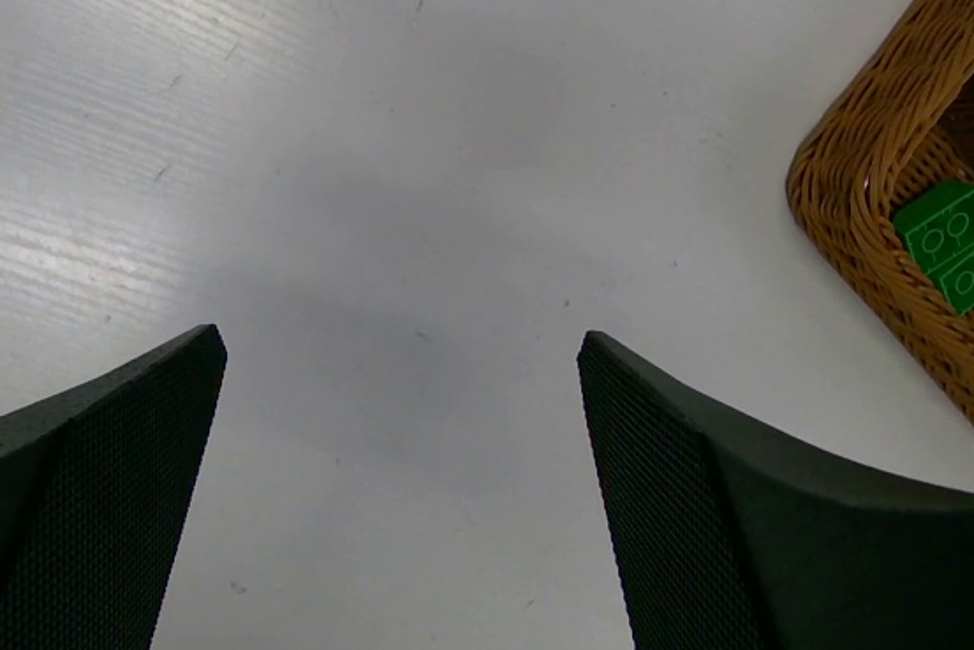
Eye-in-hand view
Q: Should the TCP slide left or right to align with the green brick at x=951, y=240?
A: Right.
Q: how much further does the gripper need to advance to be level with the green brick at x=951, y=240
A rough figure will do. Spell it out.
A: Six inches.
Q: Please say if the tray at x=869, y=175 is on the left or right of the tool.
A: Right.
Q: Give the along-axis distance from the fingertip plane to the tray at x=869, y=175. A rough figure will do. Spell it out.
A: Six inches.
